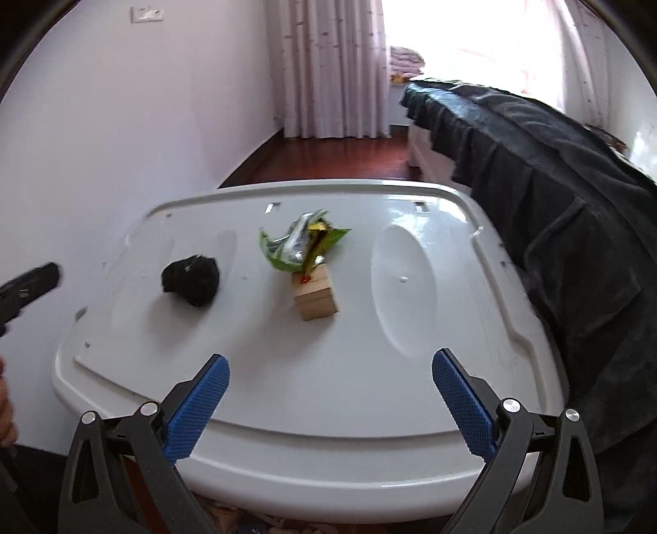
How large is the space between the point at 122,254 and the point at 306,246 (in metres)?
0.378

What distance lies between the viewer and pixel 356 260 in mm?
292

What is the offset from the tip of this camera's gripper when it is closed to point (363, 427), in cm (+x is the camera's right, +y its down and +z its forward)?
(2.3, 7.1, 3.8)

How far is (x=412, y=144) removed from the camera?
1194 millimetres

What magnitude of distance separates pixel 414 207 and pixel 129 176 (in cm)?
81.8

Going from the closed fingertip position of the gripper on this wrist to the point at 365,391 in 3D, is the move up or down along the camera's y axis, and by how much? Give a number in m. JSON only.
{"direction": "down", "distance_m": 0.050}

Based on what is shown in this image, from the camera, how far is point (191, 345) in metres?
0.225

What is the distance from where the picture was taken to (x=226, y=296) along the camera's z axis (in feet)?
0.876

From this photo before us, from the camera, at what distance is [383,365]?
0.203 metres

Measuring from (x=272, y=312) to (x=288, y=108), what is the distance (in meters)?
1.961

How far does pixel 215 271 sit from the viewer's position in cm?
25.1

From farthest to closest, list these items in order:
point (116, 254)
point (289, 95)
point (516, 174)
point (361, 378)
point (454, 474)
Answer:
point (289, 95), point (116, 254), point (516, 174), point (361, 378), point (454, 474)

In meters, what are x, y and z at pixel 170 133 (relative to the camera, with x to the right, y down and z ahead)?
(-0.605, -0.567, 0.686)

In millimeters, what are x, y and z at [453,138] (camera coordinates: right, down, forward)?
(308, -367, 506)

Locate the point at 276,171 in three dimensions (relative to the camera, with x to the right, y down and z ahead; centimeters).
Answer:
(-33.3, -69.0, 141.6)

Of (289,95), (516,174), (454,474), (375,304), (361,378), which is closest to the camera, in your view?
(454,474)

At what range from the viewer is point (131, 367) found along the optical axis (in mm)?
202

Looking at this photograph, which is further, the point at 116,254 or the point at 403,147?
the point at 403,147

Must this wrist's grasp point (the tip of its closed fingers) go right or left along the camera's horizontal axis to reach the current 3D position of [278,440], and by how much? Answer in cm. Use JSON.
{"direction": "left", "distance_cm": 4.1}

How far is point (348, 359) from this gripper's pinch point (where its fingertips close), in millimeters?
87

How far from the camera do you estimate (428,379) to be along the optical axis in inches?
7.45

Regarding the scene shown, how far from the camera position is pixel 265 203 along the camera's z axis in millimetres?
395

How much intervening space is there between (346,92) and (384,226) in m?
1.757

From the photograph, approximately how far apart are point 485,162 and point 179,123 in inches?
40.64

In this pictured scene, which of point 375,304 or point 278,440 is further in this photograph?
point 375,304

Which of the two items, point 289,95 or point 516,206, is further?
point 289,95

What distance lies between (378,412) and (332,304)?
0.106 m
